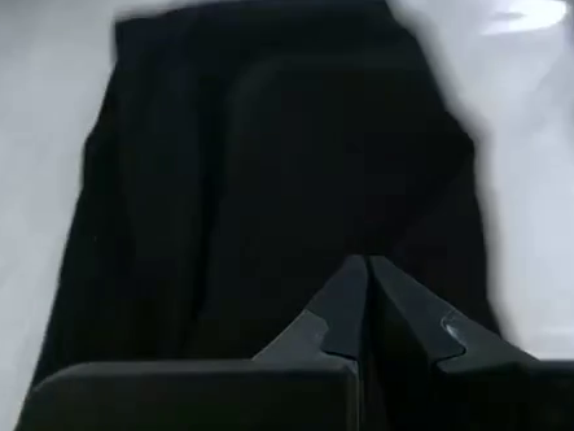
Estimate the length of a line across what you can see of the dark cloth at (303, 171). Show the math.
Actual size ≈ 25.1 cm
Opposite edges: (79, 198), (473, 152)
Size in the image = √((473 − 79)² + (198 − 152)²) = 397 px
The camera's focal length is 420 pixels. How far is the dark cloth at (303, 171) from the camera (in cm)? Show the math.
Depth = focal length × actual size / size in the image = 420 × 25.1 / 397 = 26.6 cm
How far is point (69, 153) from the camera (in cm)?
26.7
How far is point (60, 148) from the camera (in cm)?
26.8
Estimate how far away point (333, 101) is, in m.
0.282
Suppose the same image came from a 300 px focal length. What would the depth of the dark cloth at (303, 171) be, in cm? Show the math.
Depth = focal length × actual size / size in the image = 300 × 25.1 / 397 = 19.0 cm
